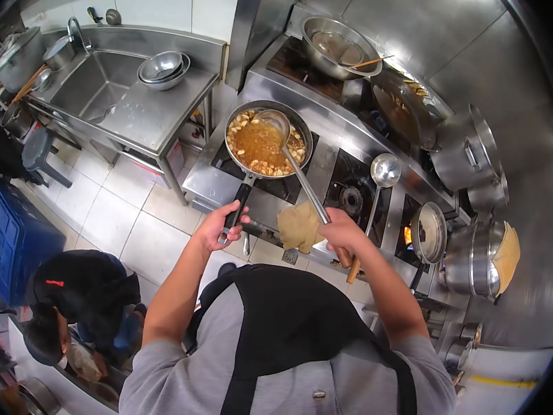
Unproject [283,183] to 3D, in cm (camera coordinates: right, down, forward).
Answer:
(2.2, -7.9, 71.1)

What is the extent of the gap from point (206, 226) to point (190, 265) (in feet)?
0.32

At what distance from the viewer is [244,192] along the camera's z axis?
1.789 feet

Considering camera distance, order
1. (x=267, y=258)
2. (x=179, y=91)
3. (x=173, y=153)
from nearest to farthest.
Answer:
(x=179, y=91) → (x=173, y=153) → (x=267, y=258)

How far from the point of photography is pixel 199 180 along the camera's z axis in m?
0.66

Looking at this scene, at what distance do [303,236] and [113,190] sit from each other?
55.04 inches

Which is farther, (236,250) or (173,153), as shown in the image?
(236,250)

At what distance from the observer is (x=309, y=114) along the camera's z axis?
821 mm

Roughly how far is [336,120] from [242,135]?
0.43 m

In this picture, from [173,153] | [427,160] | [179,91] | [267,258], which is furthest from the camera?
[267,258]

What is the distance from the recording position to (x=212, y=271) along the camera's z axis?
4.235ft

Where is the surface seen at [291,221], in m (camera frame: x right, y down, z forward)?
(0.048, 0.045, 0.683)

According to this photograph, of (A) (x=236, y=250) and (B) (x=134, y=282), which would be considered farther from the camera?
(A) (x=236, y=250)

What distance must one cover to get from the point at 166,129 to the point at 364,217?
0.83 meters

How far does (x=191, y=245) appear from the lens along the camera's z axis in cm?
45.0

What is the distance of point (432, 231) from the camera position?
84.2 cm

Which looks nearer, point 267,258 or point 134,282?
point 134,282

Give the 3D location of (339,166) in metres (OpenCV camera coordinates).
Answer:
(0.253, -0.160, 0.813)

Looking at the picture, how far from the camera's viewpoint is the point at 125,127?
52.7 centimetres

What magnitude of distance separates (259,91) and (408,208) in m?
0.85

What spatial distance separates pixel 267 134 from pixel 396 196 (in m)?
0.64

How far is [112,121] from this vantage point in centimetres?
52.4

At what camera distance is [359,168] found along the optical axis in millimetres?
834
